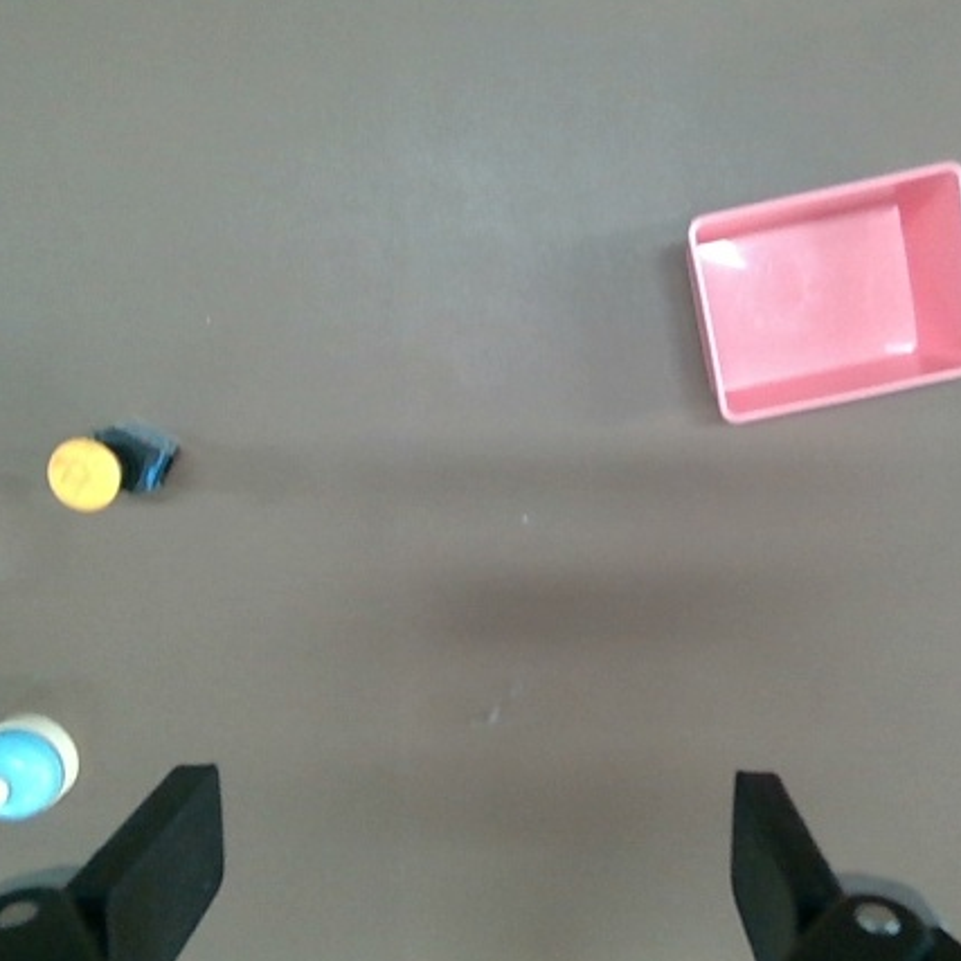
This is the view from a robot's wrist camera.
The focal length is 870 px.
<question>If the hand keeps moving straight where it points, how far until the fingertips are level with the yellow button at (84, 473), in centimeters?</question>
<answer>That'd be 31.4 centimeters.</answer>
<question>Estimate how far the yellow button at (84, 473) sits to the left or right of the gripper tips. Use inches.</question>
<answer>Close to 9.3 inches left.</answer>
